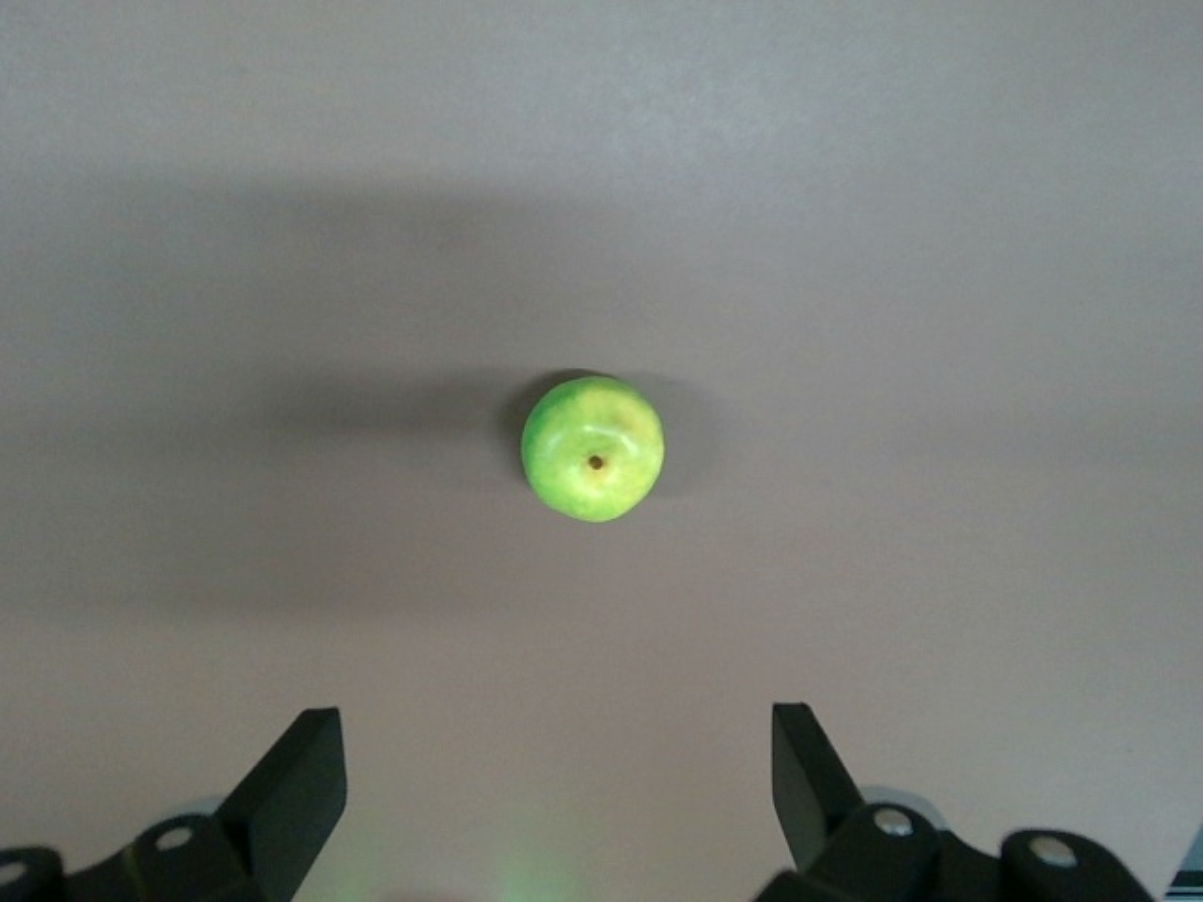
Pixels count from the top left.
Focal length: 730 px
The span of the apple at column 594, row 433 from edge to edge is 79 millimetres.
